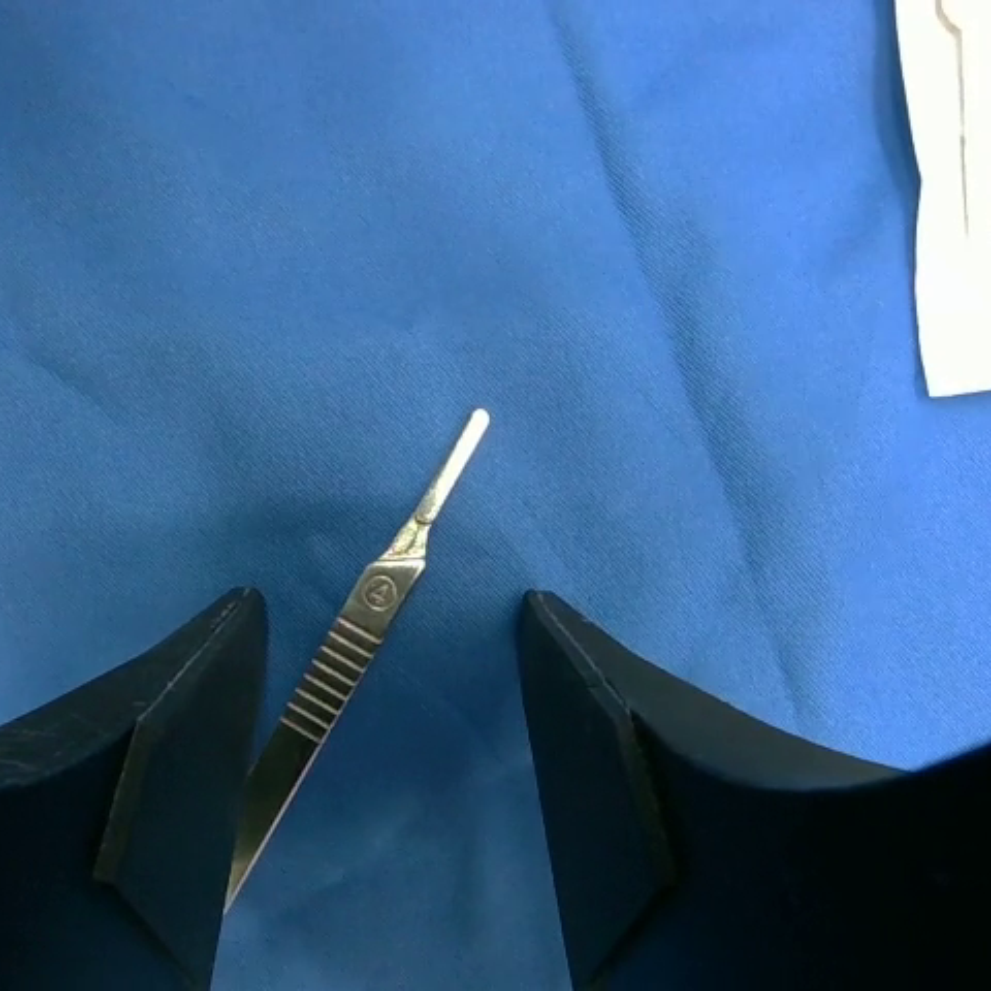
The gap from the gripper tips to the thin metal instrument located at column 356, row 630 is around 8 millimetres.
